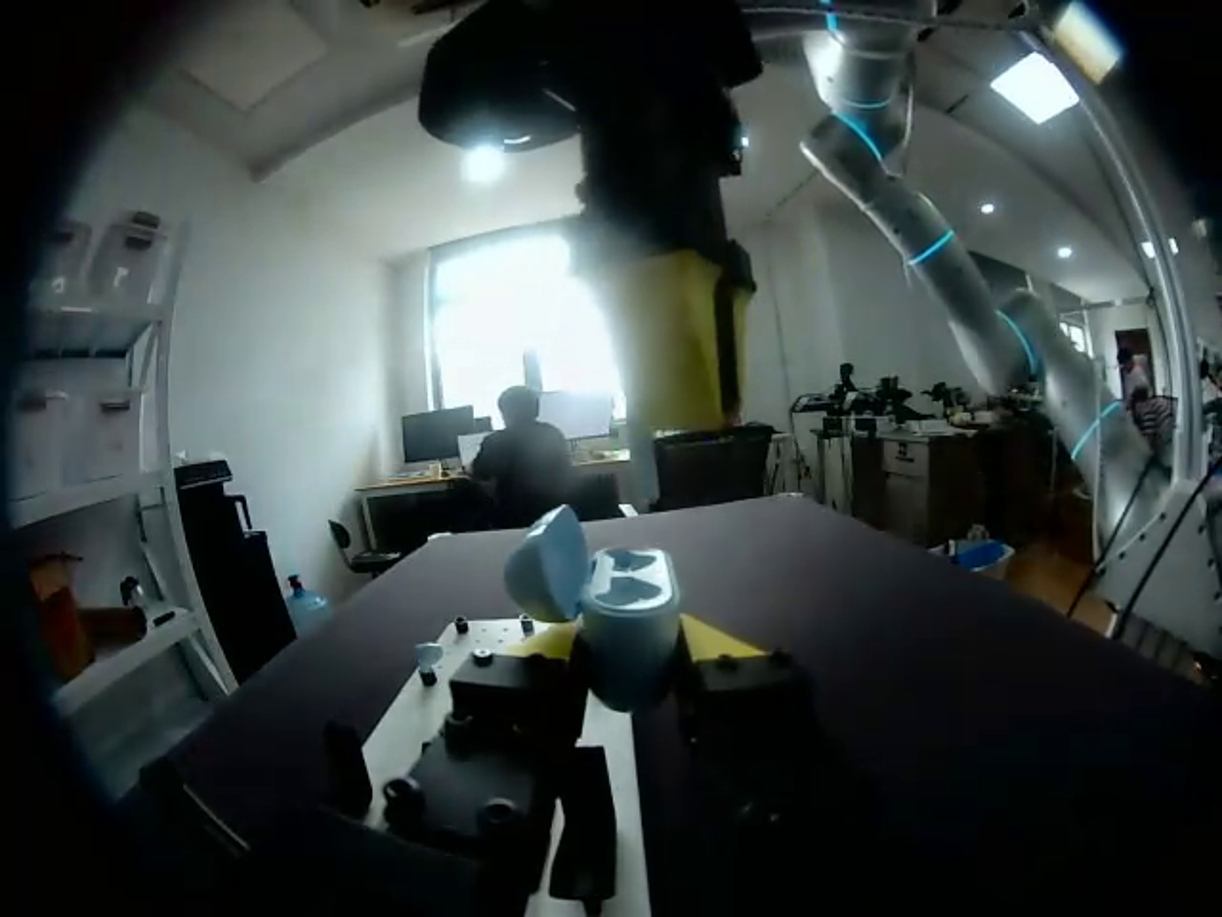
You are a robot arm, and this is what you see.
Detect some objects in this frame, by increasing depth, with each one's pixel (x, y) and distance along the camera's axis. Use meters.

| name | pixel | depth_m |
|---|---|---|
| white rectangular board | [415, 717] | 0.188 |
| blue water bottle | [308, 610] | 1.179 |
| black office chair | [695, 469] | 1.264 |
| grey cabinet | [932, 488] | 1.312 |
| black office chair | [369, 562] | 1.598 |
| computer monitor | [434, 434] | 2.462 |
| computer monitor | [577, 415] | 2.477 |

